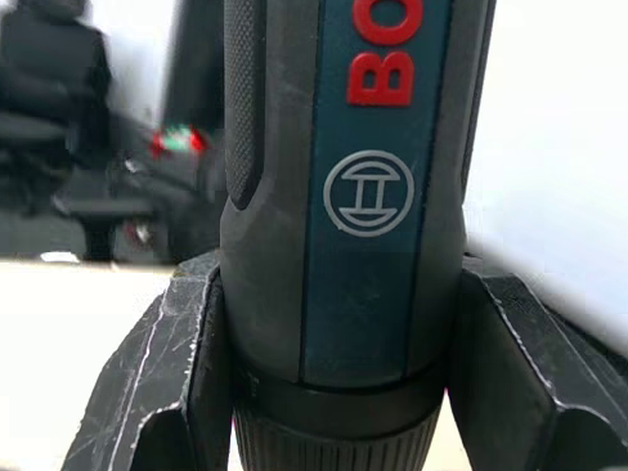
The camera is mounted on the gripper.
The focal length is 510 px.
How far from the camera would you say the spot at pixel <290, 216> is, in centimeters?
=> Maybe 6.5 centimeters.
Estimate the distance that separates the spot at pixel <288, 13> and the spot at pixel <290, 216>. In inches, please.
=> Close to 1.0 inches.
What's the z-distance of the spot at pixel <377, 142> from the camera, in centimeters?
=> I'd estimate 6.1 centimeters.
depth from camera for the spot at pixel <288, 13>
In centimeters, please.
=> Approximately 5.7 centimeters.
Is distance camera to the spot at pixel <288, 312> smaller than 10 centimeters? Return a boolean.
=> true
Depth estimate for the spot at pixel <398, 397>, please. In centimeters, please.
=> Estimated at 7.7 centimeters.
